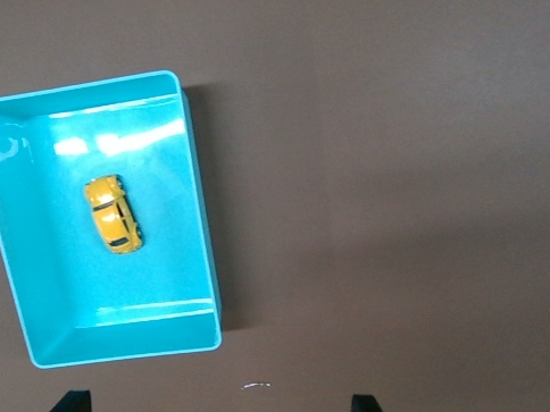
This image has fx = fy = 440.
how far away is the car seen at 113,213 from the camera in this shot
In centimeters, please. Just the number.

56.0

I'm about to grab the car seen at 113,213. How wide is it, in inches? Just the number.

1.9

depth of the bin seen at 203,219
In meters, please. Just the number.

0.555

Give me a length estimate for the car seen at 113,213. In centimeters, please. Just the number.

10.1

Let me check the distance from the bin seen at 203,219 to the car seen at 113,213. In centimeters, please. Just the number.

11.7

